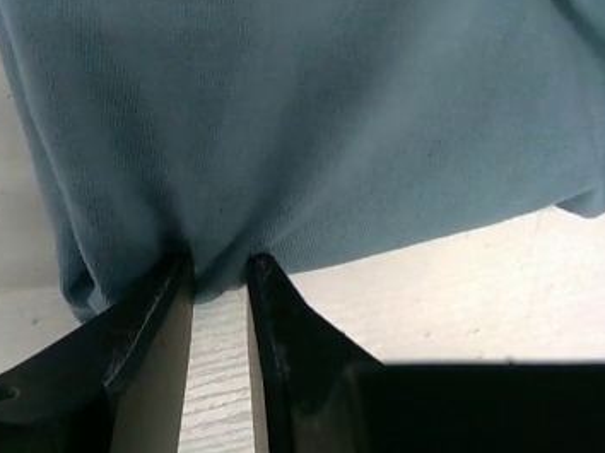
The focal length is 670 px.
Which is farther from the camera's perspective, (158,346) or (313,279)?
(313,279)

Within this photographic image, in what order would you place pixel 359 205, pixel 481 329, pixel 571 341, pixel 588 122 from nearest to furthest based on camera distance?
pixel 359 205, pixel 588 122, pixel 481 329, pixel 571 341

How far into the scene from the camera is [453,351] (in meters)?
0.200

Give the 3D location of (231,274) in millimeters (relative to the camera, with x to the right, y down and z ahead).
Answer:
(-16, 11, 152)

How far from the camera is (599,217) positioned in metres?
0.206

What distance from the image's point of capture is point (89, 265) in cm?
13.3

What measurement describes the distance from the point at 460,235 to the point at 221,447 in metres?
0.084

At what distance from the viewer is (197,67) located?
13.1 cm

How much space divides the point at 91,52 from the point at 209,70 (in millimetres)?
24

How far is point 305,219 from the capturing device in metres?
0.153

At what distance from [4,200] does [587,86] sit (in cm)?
14.6

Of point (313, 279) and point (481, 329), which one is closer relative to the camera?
point (313, 279)

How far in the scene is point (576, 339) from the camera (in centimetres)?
22.4

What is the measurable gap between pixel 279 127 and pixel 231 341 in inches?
2.17

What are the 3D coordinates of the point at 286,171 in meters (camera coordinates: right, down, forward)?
(-0.004, -0.012, 0.146)

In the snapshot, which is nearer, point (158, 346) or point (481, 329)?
point (158, 346)

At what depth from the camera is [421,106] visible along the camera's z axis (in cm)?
15.6

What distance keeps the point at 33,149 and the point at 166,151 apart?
26mm

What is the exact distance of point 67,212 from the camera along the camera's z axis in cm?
13.0

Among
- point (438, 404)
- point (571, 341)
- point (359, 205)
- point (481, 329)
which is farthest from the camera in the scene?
point (571, 341)

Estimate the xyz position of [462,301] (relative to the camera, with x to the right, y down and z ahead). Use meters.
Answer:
(0.045, 0.021, 0.194)

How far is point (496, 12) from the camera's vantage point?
0.160 m

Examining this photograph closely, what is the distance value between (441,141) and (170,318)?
83mm
